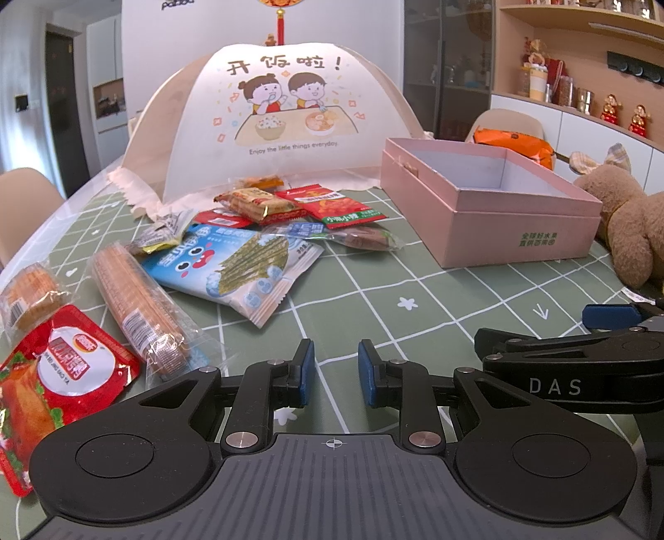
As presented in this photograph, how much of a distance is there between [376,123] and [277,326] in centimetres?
34.6

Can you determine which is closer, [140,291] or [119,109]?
[140,291]

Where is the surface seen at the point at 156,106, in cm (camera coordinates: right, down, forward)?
(-38.9, -36.7, 52.7)

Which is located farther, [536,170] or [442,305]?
[536,170]

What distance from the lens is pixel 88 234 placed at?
12.34 inches

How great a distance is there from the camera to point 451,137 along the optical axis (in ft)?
5.214

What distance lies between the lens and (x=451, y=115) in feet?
5.008

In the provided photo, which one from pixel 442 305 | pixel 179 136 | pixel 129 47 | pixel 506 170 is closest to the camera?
pixel 442 305

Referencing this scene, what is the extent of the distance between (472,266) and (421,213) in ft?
0.220

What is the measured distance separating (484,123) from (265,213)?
1.299 meters

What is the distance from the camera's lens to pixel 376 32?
159.8 cm

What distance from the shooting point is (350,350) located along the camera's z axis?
0.175 meters

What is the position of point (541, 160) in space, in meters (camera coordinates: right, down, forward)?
(0.320, -0.175, 0.378)

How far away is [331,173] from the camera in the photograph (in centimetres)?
39.7

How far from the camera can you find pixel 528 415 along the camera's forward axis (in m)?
0.061

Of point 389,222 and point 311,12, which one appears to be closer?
point 389,222

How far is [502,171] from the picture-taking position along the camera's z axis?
401 mm

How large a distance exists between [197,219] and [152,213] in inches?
3.78

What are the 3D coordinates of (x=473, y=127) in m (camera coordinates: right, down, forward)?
(0.636, -0.664, 1.201)

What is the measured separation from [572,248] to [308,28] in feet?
6.490

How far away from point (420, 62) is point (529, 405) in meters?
2.114

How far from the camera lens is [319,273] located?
237 mm

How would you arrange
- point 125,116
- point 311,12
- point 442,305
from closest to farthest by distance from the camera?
point 442,305 → point 311,12 → point 125,116
